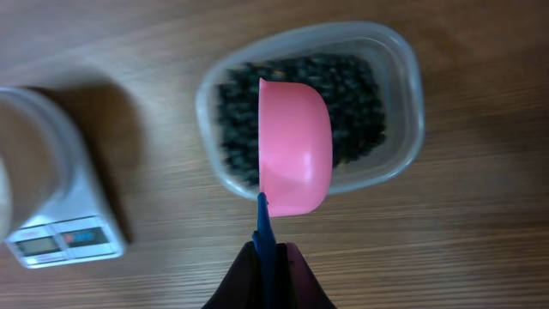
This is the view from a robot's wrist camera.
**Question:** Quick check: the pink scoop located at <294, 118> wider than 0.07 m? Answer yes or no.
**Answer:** No.

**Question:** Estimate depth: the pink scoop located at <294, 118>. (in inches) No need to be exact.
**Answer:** It's about 6 in away.

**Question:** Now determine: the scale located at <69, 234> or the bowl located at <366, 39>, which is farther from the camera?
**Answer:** The scale is the farther one.

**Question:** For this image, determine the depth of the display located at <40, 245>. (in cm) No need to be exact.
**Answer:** Approximately 35 cm.

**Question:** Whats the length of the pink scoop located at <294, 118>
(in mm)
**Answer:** close to 75 mm

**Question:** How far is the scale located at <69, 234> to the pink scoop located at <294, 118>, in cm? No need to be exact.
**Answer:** Around 34 cm.

